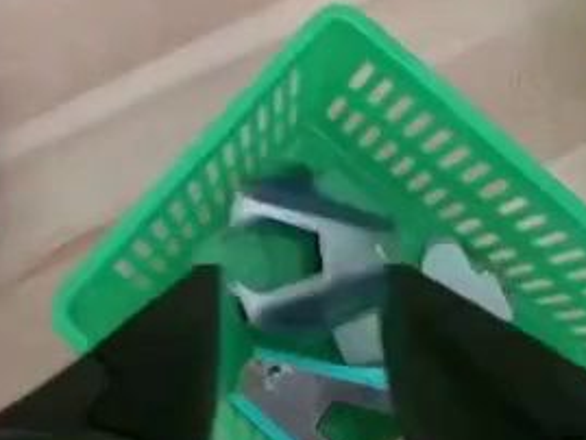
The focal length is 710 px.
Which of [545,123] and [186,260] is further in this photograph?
[545,123]

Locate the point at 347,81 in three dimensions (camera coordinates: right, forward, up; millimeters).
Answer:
(16, 209, 41)

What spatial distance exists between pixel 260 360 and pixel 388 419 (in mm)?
40

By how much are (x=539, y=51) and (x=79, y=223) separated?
173 millimetres

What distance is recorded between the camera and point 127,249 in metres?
0.182

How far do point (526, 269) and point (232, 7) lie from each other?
0.429ft

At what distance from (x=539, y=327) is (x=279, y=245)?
9.2 centimetres

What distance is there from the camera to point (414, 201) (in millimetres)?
232

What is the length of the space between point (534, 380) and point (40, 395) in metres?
0.047

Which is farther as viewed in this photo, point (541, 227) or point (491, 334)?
point (541, 227)

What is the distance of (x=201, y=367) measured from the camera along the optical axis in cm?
8.0

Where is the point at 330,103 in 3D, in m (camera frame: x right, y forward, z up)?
(0.011, 0.221, 0.037)

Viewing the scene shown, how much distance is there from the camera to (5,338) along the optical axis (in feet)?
0.714

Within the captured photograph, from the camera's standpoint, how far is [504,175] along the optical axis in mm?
198

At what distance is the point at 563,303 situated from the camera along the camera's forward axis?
9.02 inches

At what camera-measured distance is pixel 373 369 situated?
8.27 inches

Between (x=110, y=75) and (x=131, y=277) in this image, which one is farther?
(x=110, y=75)

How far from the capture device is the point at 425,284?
0.099 m

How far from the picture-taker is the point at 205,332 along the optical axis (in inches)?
3.26

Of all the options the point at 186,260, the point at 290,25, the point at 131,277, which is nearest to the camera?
the point at 131,277

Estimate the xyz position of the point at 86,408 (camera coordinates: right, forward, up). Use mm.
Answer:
(-18, 61, -16)

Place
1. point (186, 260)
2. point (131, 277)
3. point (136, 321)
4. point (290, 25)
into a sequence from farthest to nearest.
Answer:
point (290, 25), point (186, 260), point (131, 277), point (136, 321)

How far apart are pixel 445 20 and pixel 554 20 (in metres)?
0.041
